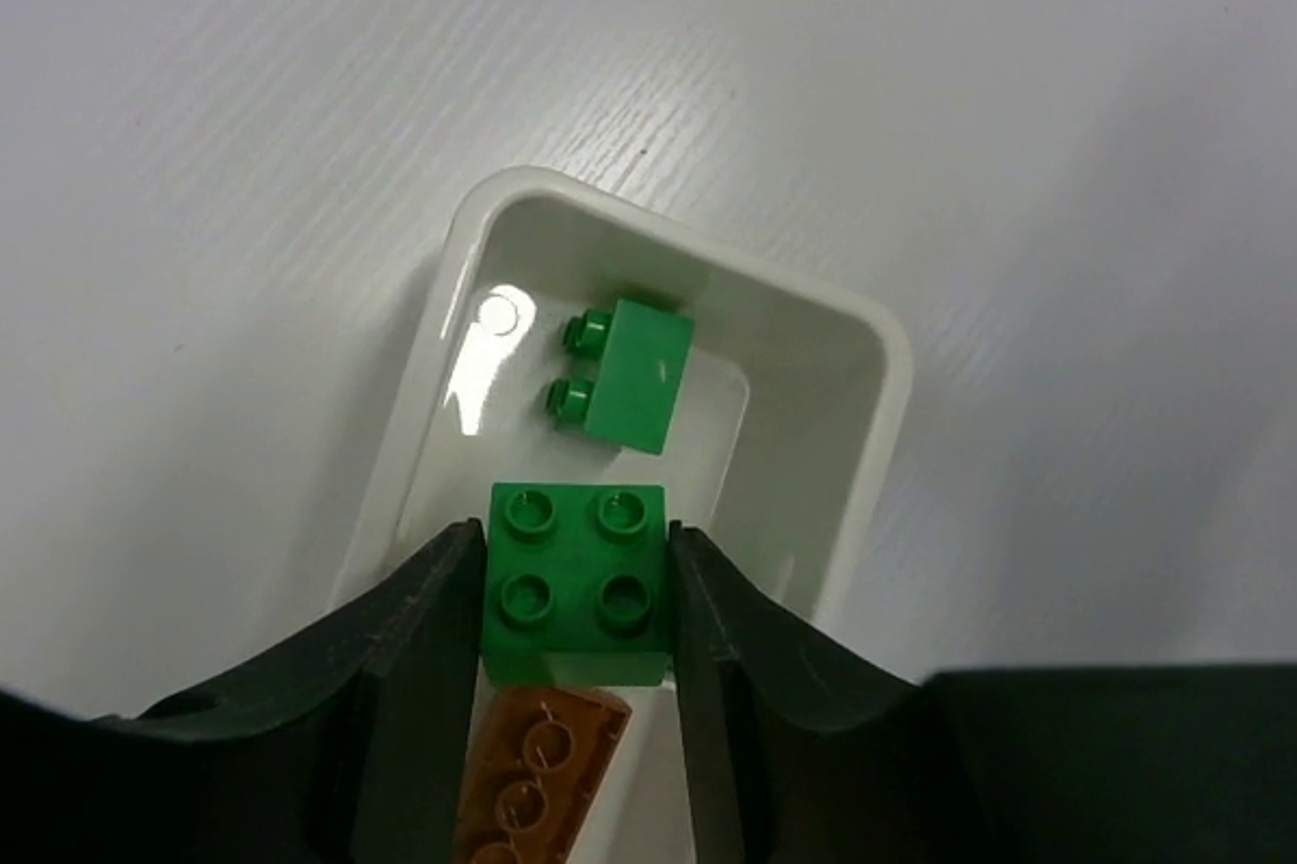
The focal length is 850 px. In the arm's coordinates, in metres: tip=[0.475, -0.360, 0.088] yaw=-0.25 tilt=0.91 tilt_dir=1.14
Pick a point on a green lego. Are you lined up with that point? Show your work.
Green lego: pixel (579, 607)
Spot straight below the gripper: (574, 541)
Gap right in the picture ≈ -0.002 m
Gap up in the picture ≈ -0.009 m
Picture right, in the arm's axes = (cos(yaw), sin(yaw)) = (cos(-0.25), sin(-0.25)) = (0.969, -0.247)
Picture up, in the arm's axes = (-sin(yaw), cos(yaw)) = (0.247, 0.969)
Move = gap right · picture right + gap up · picture up = -0.002 · (0.969, -0.247) + (-0.009) · (0.247, 0.969) = (-0.004, -0.008) m
Goal = tip + move = (0.475, -0.360) + (-0.004, -0.008) = (0.471, -0.368) m
Distance to move = √((-0.004)² + (-0.008)²) = 0.009 m
Lined up (within 0.02 m)? 0.009 < 0.02, so yes
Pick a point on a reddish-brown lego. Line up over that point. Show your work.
Reddish-brown lego: pixel (540, 804)
Spot straight below the gripper: (574, 541)
Gap right in the picture ≈ 0.003 m
Gap up in the picture ≈ -0.071 m
Picture right, in the arm's axes = (cos(yaw), sin(yaw)) = (cos(-0.25), sin(-0.25)) = (0.969, -0.247)
Picture up, in the arm's axes = (-sin(yaw), cos(yaw)) = (0.247, 0.969)
Move = gap right · picture right + gap up · picture up = 0.003 · (0.969, -0.247) + (-0.071) · (0.247, 0.969) = (-0.015, -0.070) m
Goal = tip + move = (0.475, -0.360) + (-0.015, -0.070) = (0.460, -0.430) m
Distance to move = √((-0.015)² + (-0.070)²) = 0.072 m
Lined up to begin with (within 0.02 m)? 0.072 ≥ 0.02, so no
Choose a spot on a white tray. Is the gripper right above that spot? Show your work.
White tray: pixel (865, 349)
Spot straight below the gripper: (574, 541)
Gap right in the picture ≈ 0.064 m
Gap up in the picture ≈ 0.037 m
Picture right, in the arm's axes = (cos(yaw), sin(yaw)) = (cos(-0.25), sin(-0.25)) = (0.969, -0.247)
Picture up, in the arm's axes = (-sin(yaw), cos(yaw)) = (0.247, 0.969)
Move = gap right · picture right + gap up · picture up = 0.064 · (0.969, -0.247) + 0.037 · (0.247, 0.969) = (0.071, 0.020) m
Goal = tip + move = (0.475, -0.360) + (0.071, 0.020) = (0.546, -0.340) m
Distance to move = √(0.071² + 0.020²) = 0.074 m
Lined up (within 0.02 m)? 0.074 ≥ 0.02, so no
